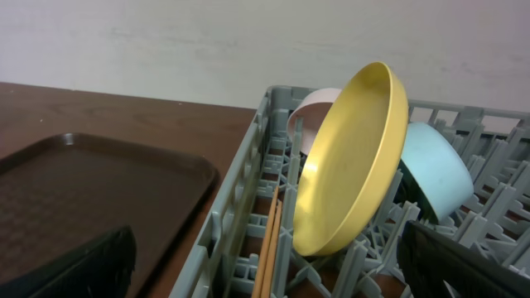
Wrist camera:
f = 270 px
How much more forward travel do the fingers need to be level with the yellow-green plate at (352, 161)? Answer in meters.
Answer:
0.170 m.
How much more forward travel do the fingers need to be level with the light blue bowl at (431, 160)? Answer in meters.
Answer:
0.168 m.
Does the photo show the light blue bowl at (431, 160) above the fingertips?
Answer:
Yep.
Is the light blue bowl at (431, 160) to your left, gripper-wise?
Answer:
Nope.
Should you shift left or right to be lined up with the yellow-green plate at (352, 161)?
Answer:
Right.
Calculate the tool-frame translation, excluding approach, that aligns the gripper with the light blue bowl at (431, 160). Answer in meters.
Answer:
Right by 0.169 m; down by 0.051 m.
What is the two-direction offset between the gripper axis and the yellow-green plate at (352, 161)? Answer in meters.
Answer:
Right by 0.090 m; down by 0.054 m.
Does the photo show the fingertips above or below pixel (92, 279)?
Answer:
Above.
